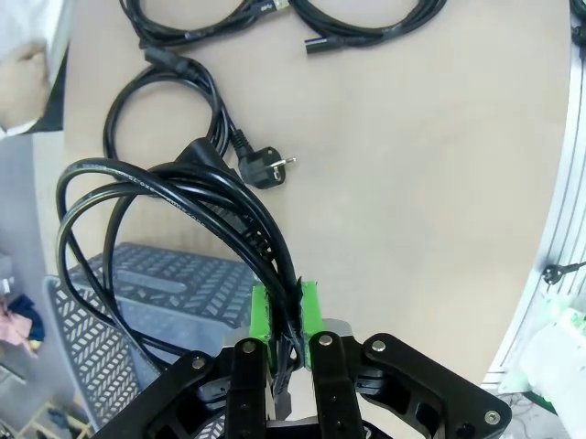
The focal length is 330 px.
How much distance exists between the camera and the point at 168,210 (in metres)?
0.36

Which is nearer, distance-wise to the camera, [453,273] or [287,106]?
[287,106]

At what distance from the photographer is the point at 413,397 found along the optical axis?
0.09 meters

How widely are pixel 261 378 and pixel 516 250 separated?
13.67 inches

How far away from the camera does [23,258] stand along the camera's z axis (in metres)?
1.65

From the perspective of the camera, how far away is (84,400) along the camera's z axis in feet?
1.07

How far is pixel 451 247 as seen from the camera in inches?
12.86

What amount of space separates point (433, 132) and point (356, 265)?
0.16m

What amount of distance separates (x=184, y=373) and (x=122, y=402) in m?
0.46

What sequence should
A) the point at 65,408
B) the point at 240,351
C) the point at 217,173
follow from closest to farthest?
the point at 240,351
the point at 217,173
the point at 65,408

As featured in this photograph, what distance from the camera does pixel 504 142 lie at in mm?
285

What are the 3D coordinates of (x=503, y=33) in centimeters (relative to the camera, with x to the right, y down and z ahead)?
(21.3, -19.5, 25.0)

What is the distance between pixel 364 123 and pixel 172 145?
201mm

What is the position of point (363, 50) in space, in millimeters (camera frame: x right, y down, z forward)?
(65, -164, 281)

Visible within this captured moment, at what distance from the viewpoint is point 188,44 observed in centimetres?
29.8

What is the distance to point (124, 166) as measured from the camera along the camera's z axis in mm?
120

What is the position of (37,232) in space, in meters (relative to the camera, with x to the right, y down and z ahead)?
(-1.525, 0.051, 1.564)

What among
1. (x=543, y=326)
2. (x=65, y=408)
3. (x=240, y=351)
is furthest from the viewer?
(x=65, y=408)

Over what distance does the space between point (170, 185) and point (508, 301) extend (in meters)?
0.39

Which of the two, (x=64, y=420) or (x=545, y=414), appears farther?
(x=64, y=420)

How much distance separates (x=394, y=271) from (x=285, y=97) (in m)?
0.21

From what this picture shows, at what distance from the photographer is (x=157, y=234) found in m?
0.37
